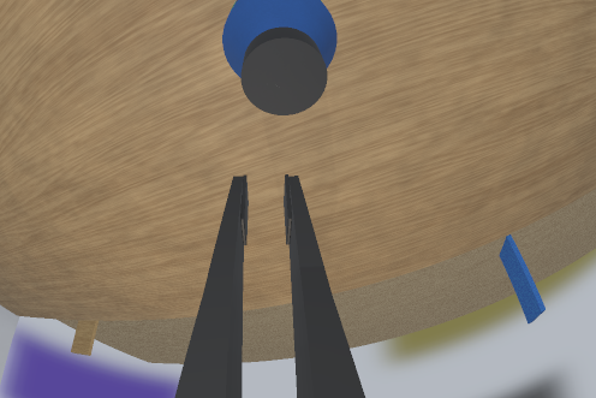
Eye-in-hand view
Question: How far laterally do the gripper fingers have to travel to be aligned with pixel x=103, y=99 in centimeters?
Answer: Centering the tool tip on pixel x=103, y=99 calls for a sideways translation of 14.9 centimetres left.

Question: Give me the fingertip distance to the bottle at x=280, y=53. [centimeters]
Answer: Straight-line range from the fingertips to the bottle at x=280, y=53: 4.9 centimetres.

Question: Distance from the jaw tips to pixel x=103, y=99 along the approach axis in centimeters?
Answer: Measured along the approach axis, the fingertips are short of pixel x=103, y=99 by 14.9 centimetres.

